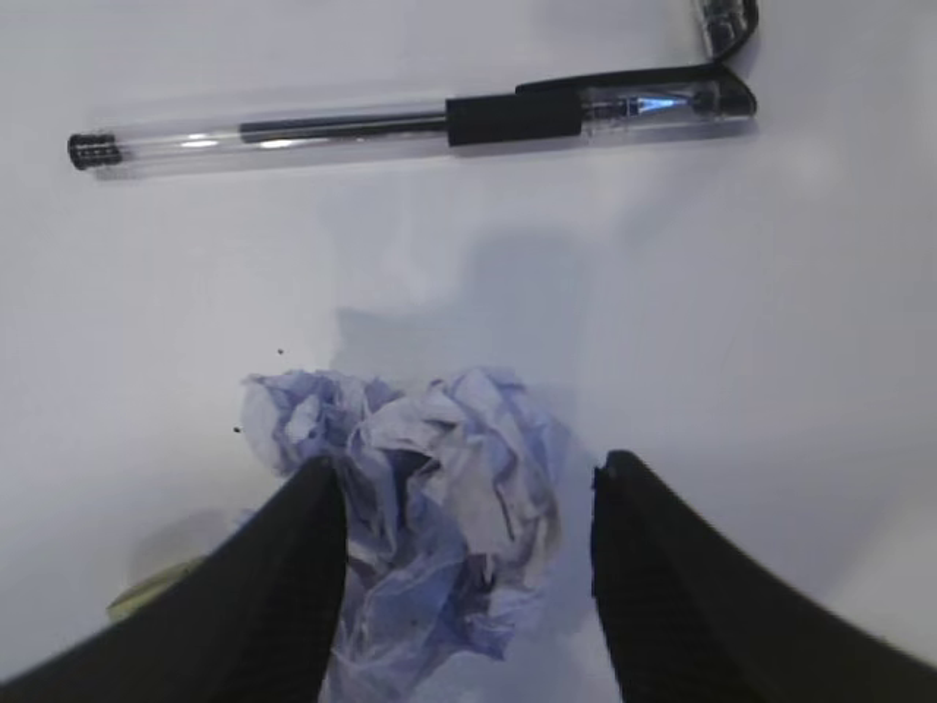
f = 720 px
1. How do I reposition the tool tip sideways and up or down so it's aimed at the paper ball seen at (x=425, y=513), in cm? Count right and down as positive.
(-0.8, 1.7)
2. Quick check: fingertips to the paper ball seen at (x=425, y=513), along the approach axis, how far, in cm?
1.1
